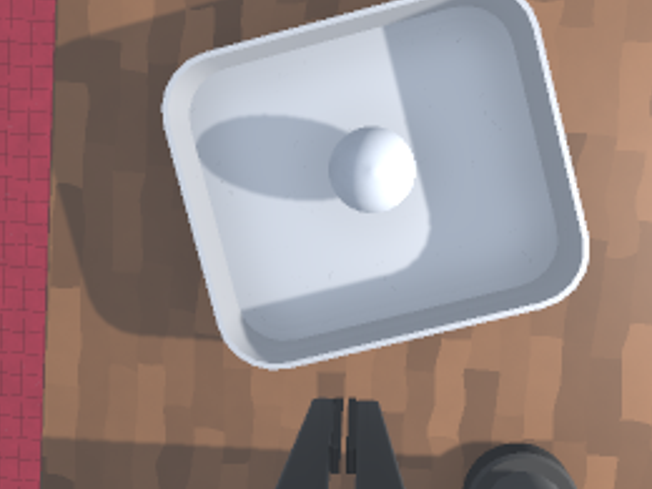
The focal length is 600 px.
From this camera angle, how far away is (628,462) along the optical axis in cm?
50.1

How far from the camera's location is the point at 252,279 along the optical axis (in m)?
0.492

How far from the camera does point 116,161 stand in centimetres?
48.6

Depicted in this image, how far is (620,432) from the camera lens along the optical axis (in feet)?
1.632

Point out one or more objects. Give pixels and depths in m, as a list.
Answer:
- bin [407, 259]: 0.482 m
- ball [372, 169]: 0.408 m
